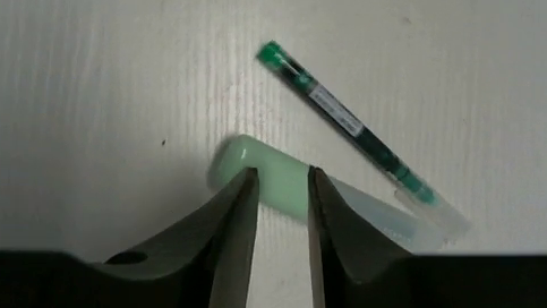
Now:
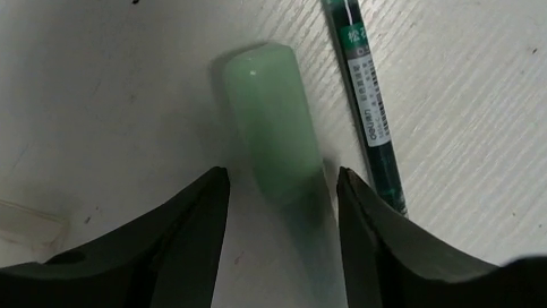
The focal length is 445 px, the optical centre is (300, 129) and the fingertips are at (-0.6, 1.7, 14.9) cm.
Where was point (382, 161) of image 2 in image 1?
[367, 140]
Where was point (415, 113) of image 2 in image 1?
[366, 99]
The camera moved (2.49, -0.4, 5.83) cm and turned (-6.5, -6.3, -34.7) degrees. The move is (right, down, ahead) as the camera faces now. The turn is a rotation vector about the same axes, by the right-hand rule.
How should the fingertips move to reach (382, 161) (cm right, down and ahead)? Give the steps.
In image 1: (367, 140)
Lens distortion: small
Corrected for the turn = (367, 140) rotated by (6.5, 6.3, 34.7) degrees = (411, 144)
Shift in x = 411 - 382 = 29 px
Pixels from centre = 411 - 300 = 111 px
Depth = (focal length * move right - pixels from centre * move ahead) / shift = (445 * 2.49 - 111 * 5.83) / 29 = (1108.05 - 647.13) / 29 = 460.92 / 29 = 15.9 cm
Right of the camera = (x - centre x) * depth / focal length = (382 - 300) * 15.9 / 445 = 2.9 cm
Down from the camera = (y - centre y) * depth / focal length = (161 - 129) * 15.9 / 445 = 1.1 cm
From the fingertips = (right, down, depth) - fingertips = (2.9, 1.1, 15.9) - (-0.6, 1.7, 14.9) = (3.5, -0.6, 1.0) cm
Between the fingers? maybe
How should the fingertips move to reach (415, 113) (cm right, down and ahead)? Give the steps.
In image 1: (366, 99)
Lens distortion: small
Corrected for the turn = (366, 99) rotated by (6.5, 6.3, 34.7) degrees = (436, 109)
Shift in x = 436 - 415 = 21 px
Pixels from centre = 436 - 300 = 136 px
Depth = (focal length * move right - pixels from centre * move ahead) / shift = (445 * 2.49 - 136 * 5.83) / 21 = (1108.05 - 792.88) / 21 = 315.17 / 21 = 15.0 cm
Right of the camera = (x - centre x) * depth / focal length = (415 - 300) * 15.0 / 445 = 3.9 cm
Down from the camera = (y - centre y) * depth / focal length = (113 - 129) * 15.0 / 445 = -0.5 cm
From the fingertips = (right, down, depth) - fingertips = (3.9, -0.5, 15.0) - (-0.6, 1.7, 14.9) = (4.5, -2.2, 0.1) cm
Between the fingers? no
